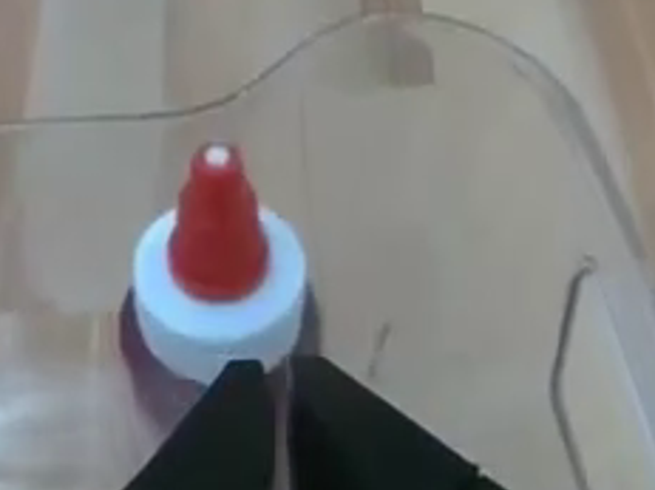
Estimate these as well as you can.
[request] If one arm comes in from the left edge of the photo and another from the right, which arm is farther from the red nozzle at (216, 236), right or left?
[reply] right
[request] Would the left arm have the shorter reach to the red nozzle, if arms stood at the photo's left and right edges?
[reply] yes
